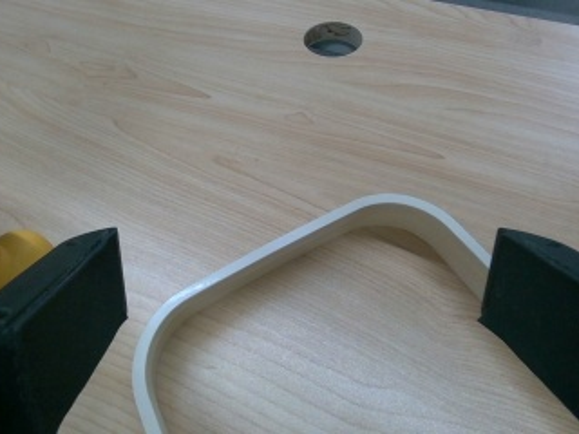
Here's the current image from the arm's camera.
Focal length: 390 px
- estimated depth of the handle at (266, 259): 8 inches
- nearest to cam (the surface at (221, 96)|the surface at (576, 367)): The surface at (576, 367)
- range to the surface at (248, 143): 11 inches
- the surface at (42, 205) distance from viewpoint: 10 inches
- the surface at (87, 122) z distance from camera: 12 inches
- nearest to cam (the surface at (532, 290)|the surface at (386, 140)): The surface at (532, 290)
- 3D distance between the surface at (386, 140) and the handle at (266, 259): 5 inches
